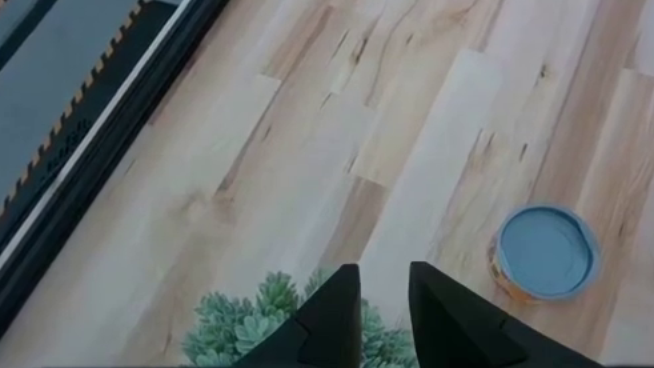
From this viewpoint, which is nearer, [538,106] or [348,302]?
[348,302]

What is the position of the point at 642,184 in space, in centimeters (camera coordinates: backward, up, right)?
(-31.6, 0.0, 24.0)

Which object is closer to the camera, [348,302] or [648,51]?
[348,302]

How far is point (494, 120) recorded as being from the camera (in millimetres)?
354

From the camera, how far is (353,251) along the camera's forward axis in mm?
326

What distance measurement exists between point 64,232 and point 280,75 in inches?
8.86

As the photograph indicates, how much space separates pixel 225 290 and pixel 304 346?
28.0 cm

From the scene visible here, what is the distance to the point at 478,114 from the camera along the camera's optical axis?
1.174 ft

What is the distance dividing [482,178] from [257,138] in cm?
18.9

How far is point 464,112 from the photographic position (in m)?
0.360

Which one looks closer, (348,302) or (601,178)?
(348,302)

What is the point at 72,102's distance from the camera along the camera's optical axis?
156.3cm

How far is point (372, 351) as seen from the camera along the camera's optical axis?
0.633 feet

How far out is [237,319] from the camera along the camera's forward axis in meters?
0.205

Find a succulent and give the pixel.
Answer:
[368, 350]

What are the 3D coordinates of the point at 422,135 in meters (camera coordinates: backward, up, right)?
(-0.357, 0.040, 0.080)

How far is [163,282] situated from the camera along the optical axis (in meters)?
0.336

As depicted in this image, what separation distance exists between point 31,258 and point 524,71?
430 millimetres
